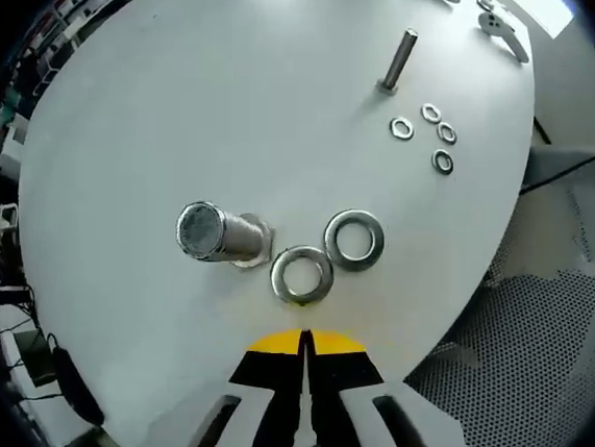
what depth is the point at (x=365, y=277) at
124 millimetres.

How far does the point at (x=490, y=226) lie from the point of view of this shot?
126 millimetres.

What is the direct line distance between the point at (x=365, y=277) and the point at (x=443, y=280)?
59 millimetres.

How far off is the point at (x=148, y=301) from whoever took this picture?
124 millimetres.

What distance is the point at (x=443, y=280) from the camera at?
122 millimetres.

Tell me the distance from the camera to the point at (x=147, y=119).
144 millimetres.

